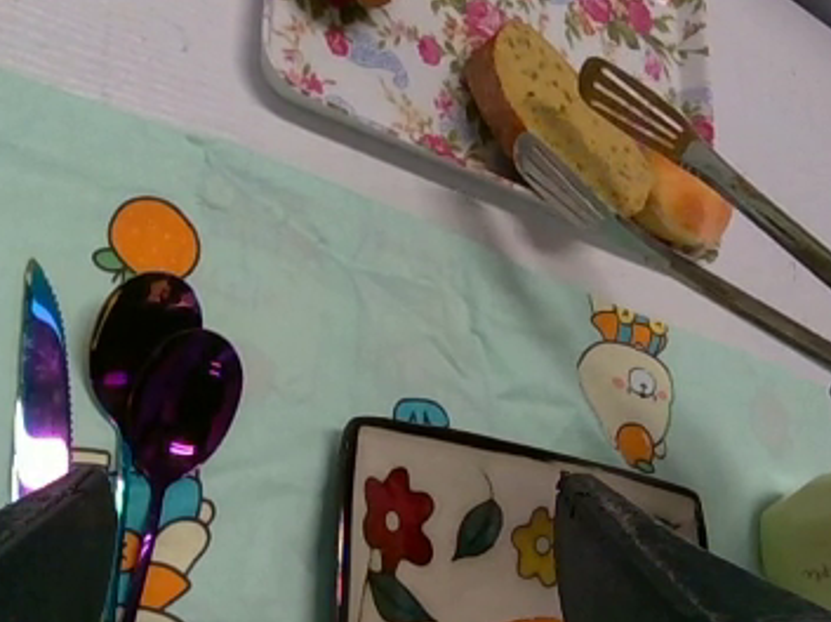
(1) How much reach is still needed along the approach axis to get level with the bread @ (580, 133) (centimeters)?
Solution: 30.1 cm
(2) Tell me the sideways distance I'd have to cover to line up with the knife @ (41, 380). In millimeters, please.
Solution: Left 104 mm
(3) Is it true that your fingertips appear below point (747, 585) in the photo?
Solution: No
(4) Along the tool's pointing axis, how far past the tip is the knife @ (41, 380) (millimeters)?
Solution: 117 mm
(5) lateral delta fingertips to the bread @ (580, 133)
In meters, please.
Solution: Right 0.109 m
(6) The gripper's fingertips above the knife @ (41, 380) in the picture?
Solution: No
